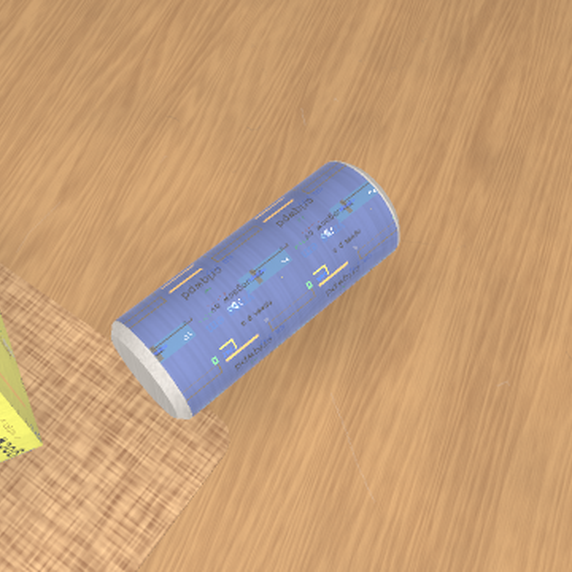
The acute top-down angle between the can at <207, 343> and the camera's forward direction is 44 degrees.
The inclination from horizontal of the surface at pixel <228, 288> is 4 degrees.
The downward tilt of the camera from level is 63 degrees.
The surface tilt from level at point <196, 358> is 37 degrees.
